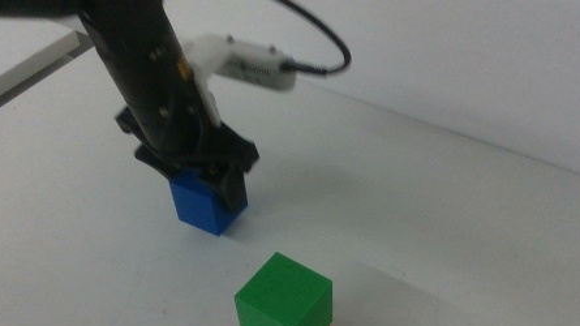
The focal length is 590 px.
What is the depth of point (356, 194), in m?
0.606
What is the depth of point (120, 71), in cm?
41.8
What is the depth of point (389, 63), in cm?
64.8
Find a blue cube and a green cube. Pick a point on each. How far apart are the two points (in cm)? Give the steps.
Blue cube: at (202, 213), depth ≈ 55.9 cm
Green cube: at (284, 299), depth ≈ 40.2 cm
Gap in the image plane ≈ 10.1 cm
Depth gap = 55.9 - 40.2 = 15.7 cm
Total distance = √(gap in the image plane² + depth gap²) = √(10.1² + 15.7²) = 18.7 cm
